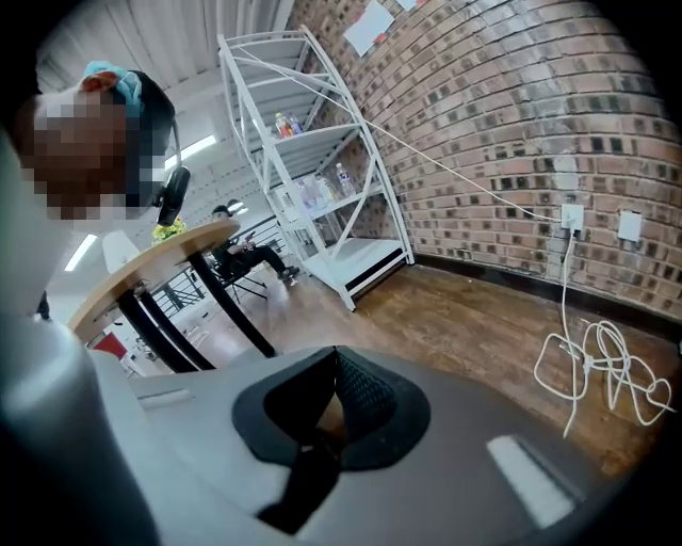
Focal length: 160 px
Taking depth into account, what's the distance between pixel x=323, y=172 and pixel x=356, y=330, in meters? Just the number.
1.40
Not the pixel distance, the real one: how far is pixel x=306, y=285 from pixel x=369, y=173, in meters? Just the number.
1.06
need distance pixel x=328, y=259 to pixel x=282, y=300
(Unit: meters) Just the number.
0.83
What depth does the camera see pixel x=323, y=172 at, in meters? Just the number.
1.43
